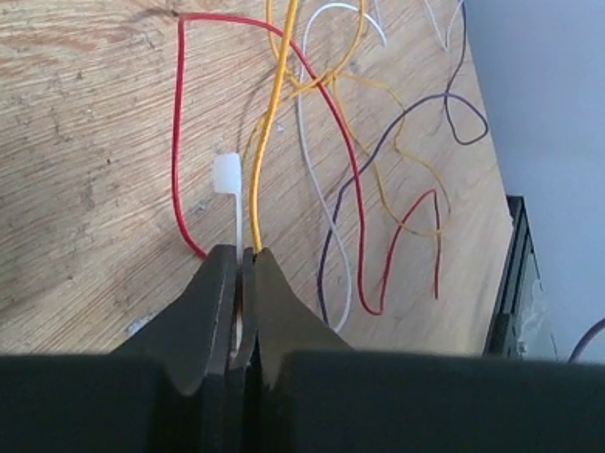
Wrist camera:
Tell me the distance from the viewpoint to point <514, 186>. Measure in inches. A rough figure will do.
Depth: 29 inches.
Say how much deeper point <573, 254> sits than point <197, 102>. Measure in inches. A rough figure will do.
22 inches, approximately.
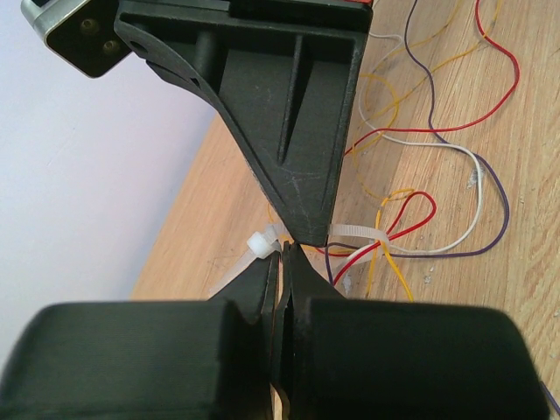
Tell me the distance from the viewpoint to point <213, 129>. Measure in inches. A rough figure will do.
Depth: 26 inches.
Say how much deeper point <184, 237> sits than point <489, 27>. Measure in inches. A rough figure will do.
10 inches, approximately.
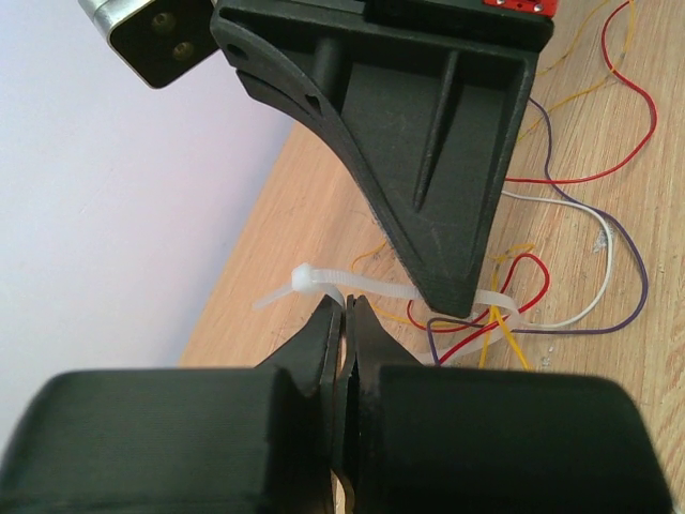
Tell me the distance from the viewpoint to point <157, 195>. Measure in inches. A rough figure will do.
Depth: 25 inches.
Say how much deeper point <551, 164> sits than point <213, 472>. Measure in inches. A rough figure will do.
10 inches, approximately.
